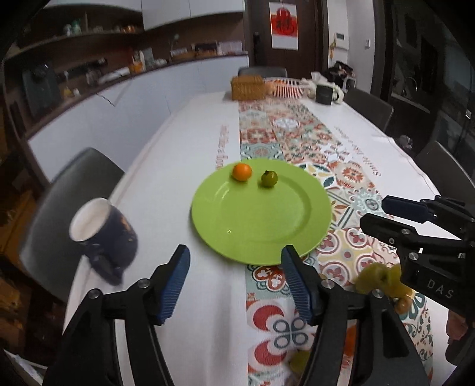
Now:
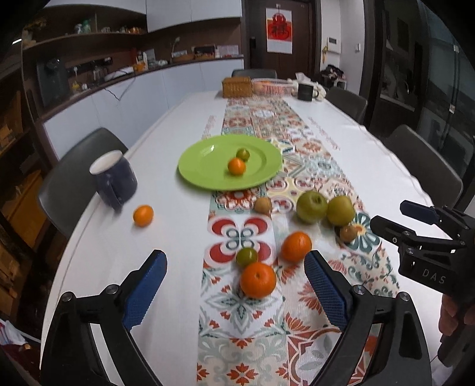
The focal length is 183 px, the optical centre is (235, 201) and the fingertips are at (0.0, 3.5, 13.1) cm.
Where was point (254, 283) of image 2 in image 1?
out of view
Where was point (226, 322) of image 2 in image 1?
out of view
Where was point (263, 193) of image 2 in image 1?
[313, 259]
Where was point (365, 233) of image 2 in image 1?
[413, 295]
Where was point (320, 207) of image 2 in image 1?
[386, 286]
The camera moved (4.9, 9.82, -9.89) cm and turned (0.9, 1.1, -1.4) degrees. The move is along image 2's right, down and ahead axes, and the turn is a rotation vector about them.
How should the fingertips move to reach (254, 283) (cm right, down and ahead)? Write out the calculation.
Match in image 1: out of view, so can't triangulate
Estimated depth ≈ 17.8 cm
Right of the camera ≈ 2.0 cm
Down from the camera ≈ 8.5 cm
Offset = (right, down, depth) − fingertips = (2.0, 8.5, 17.8) − (0.0, 3.5, 13.1) = (2.0, 5.0, 4.7) cm
Would closing now pinch that exact spot? no
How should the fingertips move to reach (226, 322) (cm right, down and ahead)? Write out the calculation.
Match in image 1: out of view, so can't triangulate
Estimated depth ≈ 17.5 cm
Right of the camera ≈ -1.0 cm
Down from the camera ≈ 13.6 cm
Offset = (right, down, depth) − fingertips = (-1.0, 13.6, 17.5) − (0.0, 3.5, 13.1) = (-1.0, 10.1, 4.4) cm
Would closing now pinch that exact spot? no
